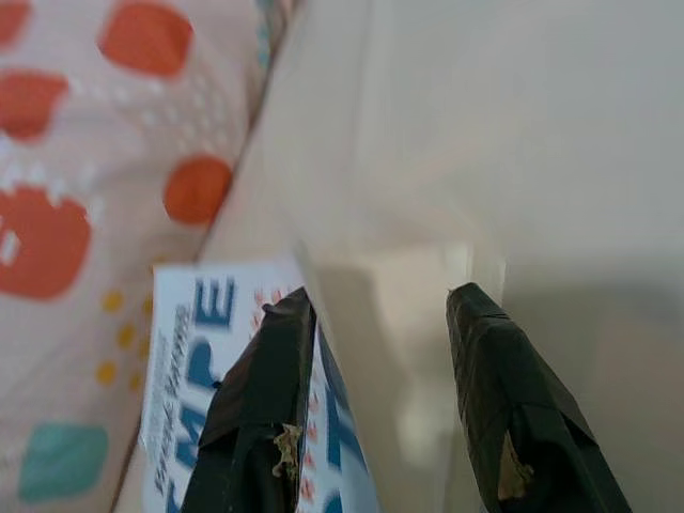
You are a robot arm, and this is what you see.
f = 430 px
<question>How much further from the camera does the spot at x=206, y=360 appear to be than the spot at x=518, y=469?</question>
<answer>14.4 cm</answer>
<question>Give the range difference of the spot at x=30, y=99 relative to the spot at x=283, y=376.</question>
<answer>20.1 cm</answer>
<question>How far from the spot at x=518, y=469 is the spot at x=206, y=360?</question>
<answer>17.1 cm</answer>
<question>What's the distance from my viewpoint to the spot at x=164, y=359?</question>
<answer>25.3 cm</answer>
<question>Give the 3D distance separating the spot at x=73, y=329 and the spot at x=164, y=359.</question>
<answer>7.6 cm</answer>
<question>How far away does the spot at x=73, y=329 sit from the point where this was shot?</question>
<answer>27.9 cm</answer>
